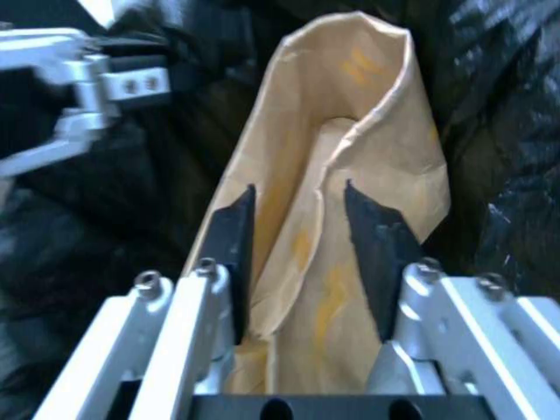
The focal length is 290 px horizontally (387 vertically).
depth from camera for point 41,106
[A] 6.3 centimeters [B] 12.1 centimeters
B
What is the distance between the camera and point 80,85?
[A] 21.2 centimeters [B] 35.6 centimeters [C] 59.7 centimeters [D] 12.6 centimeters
D
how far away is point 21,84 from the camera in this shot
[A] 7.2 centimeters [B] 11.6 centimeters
B
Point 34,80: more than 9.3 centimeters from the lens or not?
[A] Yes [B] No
A
